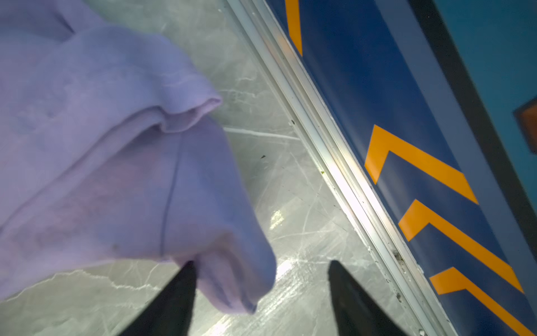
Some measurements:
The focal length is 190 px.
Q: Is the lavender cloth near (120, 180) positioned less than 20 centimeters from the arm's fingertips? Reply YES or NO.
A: YES
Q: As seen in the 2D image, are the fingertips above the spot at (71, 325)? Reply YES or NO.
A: YES
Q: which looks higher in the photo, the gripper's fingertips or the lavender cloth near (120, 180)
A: the lavender cloth near (120, 180)
